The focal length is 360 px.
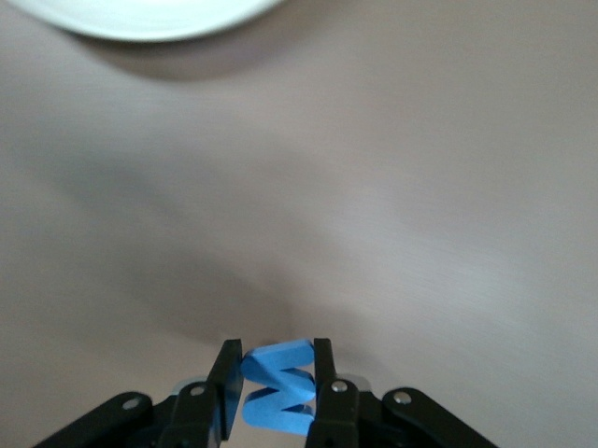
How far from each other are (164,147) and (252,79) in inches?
2.25

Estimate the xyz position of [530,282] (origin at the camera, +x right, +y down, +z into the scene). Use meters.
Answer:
(0.119, 0.030, 0.187)

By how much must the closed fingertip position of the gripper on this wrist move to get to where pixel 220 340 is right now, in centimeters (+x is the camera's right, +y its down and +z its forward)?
(-3.2, 0.0, 2.5)

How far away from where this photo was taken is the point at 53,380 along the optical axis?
0.189 metres

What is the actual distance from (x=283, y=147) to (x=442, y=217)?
9.0 centimetres

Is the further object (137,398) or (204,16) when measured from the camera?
(204,16)

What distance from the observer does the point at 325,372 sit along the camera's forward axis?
12.9 cm

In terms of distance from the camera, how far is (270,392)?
5.77 inches

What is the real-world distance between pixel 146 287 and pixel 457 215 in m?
0.166

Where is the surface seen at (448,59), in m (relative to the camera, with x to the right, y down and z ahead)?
(0.076, -0.086, 0.185)

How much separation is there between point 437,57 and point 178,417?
0.637 ft

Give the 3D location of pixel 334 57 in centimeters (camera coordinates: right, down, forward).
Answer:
(1.7, -8.7, 18.5)

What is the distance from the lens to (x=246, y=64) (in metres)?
0.185

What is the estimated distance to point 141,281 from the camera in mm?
188

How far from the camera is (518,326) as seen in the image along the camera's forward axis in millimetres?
187

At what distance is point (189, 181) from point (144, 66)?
2.51 inches

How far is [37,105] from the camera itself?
7.32 inches

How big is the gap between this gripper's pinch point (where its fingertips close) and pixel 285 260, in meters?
0.048

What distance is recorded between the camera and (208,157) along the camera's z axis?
0.186 meters

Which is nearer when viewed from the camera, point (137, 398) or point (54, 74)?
point (137, 398)

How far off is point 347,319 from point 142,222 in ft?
0.386

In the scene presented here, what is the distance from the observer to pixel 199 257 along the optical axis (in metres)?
0.188

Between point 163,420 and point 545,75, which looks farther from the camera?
point 545,75

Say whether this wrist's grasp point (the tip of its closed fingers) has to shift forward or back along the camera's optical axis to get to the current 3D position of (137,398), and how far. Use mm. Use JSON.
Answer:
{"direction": "back", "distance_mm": 54}

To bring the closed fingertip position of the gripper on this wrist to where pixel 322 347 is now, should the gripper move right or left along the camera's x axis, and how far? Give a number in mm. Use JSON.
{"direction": "right", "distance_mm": 20}
